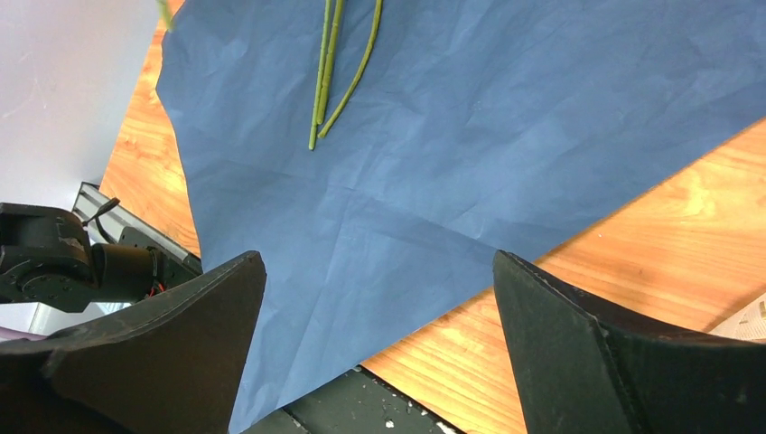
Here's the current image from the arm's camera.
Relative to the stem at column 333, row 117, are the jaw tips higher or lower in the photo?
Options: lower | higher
lower
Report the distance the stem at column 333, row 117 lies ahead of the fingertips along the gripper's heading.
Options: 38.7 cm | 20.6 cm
20.6 cm
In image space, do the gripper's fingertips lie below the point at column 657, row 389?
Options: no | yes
no
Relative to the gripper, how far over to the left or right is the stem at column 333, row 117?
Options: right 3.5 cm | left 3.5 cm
left 3.5 cm
